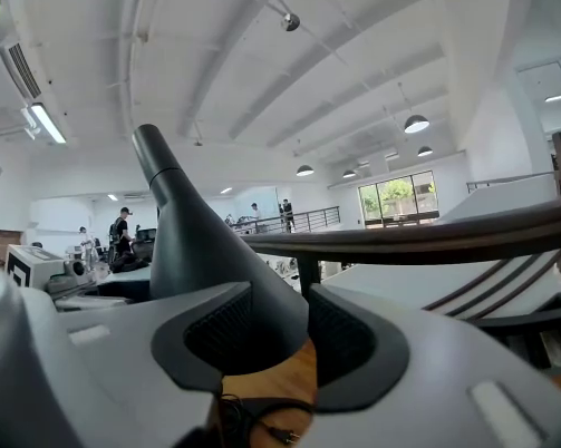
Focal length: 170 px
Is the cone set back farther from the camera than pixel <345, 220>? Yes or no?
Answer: No
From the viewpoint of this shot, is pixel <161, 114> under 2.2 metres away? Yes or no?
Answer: No
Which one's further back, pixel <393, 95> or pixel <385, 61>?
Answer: Pixel <393, 95>
